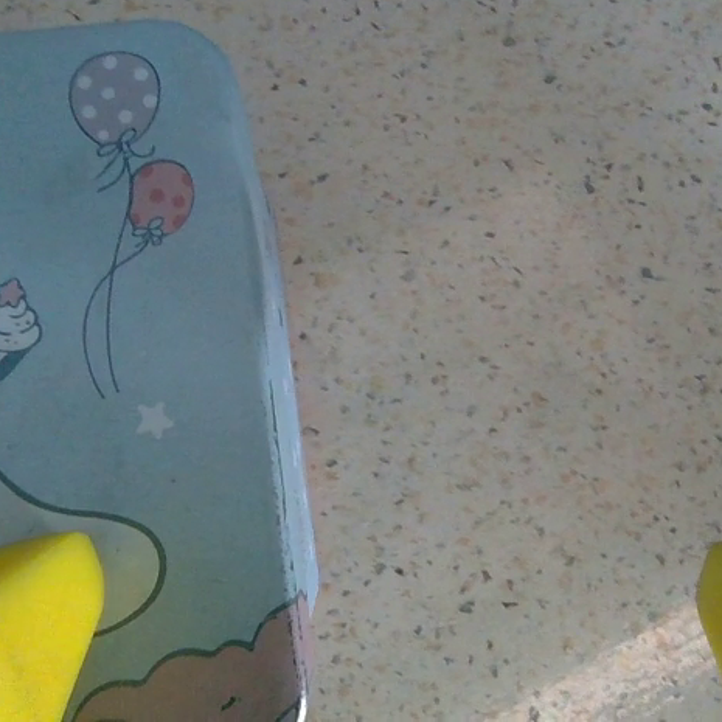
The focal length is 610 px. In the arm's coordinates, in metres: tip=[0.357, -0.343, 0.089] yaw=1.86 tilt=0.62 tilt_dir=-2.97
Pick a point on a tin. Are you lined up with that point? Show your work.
Tin: at (126, 365)
Spot straight below the gripper: (375, 511)
Offset right in the picture ~ -0.043 m
Offset up in the picture ~ 0.032 m
Picture right, in the arm's axes = (cos(yaw), sin(yaw)) = (cos(1.86), sin(1.86)) = (-0.285, 0.958)
Picture up, in the arm's axes = (-sin(yaw), cos(yaw)) = (-0.958, -0.285)
Move = offset right * picture right + offset up * picture up = -0.043 * (-0.285, 0.958) + 0.032 * (-0.958, -0.285) = (-0.018, -0.050) m
Goal = tip + move = (0.357, -0.343) + (-0.018, -0.050) = (0.339, -0.393) m
Distance to move = sqrt((-0.018)**2 + (-0.050)**2) = 0.053 m
Lined up (within 0.02 m)? 0.053 >= 0.02, so no
